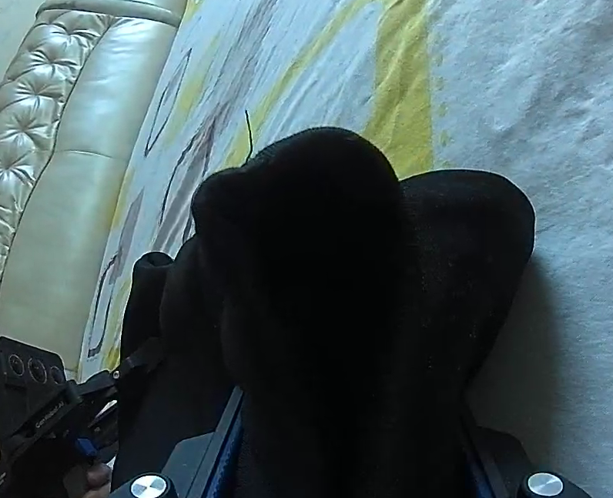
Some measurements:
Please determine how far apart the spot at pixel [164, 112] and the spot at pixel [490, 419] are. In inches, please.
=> Around 40.9 inches.
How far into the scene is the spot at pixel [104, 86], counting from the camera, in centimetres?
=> I'd say 133.3 centimetres.
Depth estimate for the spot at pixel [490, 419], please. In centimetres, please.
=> 10.3 centimetres, roughly.
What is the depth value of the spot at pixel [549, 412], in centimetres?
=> About 9.0 centimetres from the camera.
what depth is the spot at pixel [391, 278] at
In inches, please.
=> Roughly 3.5 inches.
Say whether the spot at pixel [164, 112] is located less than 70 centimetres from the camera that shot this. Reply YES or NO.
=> NO
